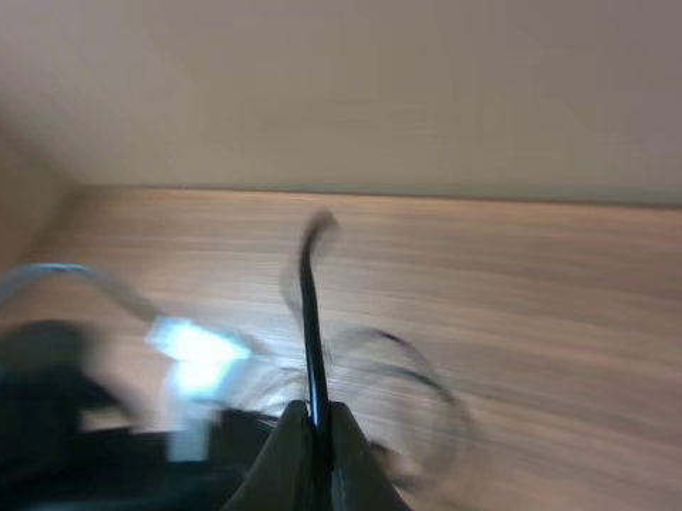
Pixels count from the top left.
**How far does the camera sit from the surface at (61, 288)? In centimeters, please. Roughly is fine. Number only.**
74

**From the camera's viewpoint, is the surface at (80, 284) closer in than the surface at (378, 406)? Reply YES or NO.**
NO.

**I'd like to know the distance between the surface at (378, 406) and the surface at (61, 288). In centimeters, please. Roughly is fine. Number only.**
57

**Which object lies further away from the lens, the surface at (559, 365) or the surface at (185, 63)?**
surface at (185, 63)

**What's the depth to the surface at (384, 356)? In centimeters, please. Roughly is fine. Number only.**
49

